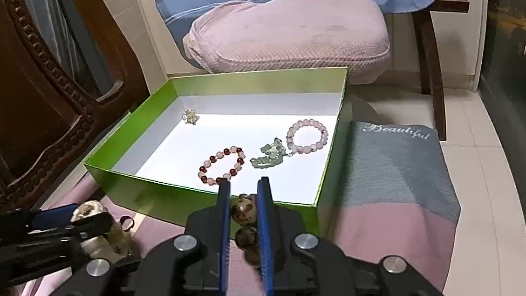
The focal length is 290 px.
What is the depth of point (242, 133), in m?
0.390
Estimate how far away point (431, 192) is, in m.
0.235
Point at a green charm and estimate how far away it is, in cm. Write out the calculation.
Pixel: (274, 150)
Endpoints: (256, 167), (283, 146)
Size in the image = √((283 - 256)² + (167 - 146)²) = 34 px
Actual size ≈ 4.1 cm
Distance from the camera = focal length · actual size / size in the image = 290 · 4.1 / 34 = 35.0 cm
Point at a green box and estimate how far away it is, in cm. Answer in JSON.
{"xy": [251, 106], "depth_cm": 41.0}
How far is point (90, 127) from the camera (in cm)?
35.8
